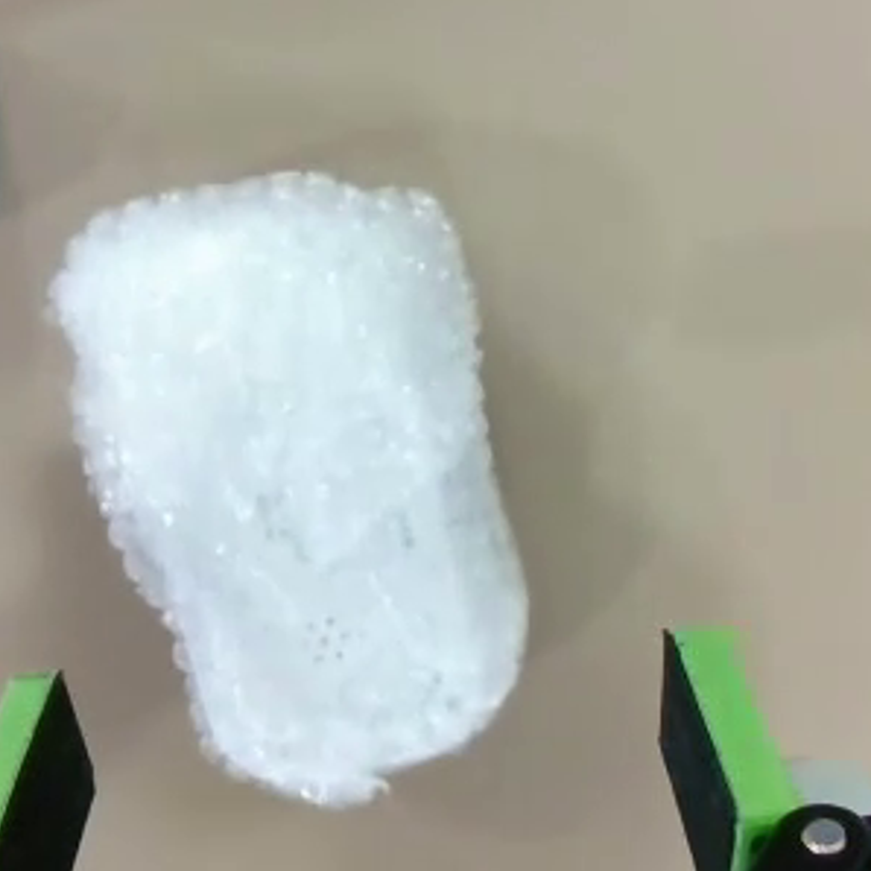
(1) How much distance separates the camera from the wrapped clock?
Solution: 23.5 centimetres.
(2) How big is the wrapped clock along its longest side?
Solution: 15.5 centimetres.
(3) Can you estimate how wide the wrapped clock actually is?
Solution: 9.2 centimetres.
